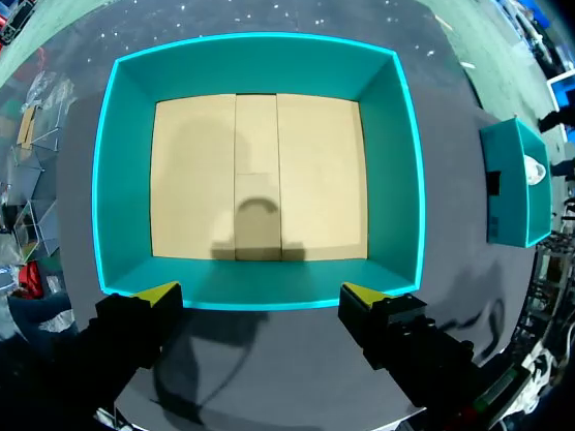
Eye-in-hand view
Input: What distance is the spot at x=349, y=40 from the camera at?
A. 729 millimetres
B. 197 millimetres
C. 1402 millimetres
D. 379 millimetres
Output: B
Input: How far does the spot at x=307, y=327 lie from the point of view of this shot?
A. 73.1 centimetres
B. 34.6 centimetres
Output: B
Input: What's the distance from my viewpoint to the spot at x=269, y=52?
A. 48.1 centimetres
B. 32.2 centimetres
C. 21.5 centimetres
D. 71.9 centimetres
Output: C
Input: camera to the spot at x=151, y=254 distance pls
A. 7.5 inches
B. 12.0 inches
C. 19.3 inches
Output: B
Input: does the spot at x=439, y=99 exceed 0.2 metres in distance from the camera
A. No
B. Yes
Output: B
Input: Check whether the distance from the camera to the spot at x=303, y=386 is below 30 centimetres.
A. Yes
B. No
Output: B
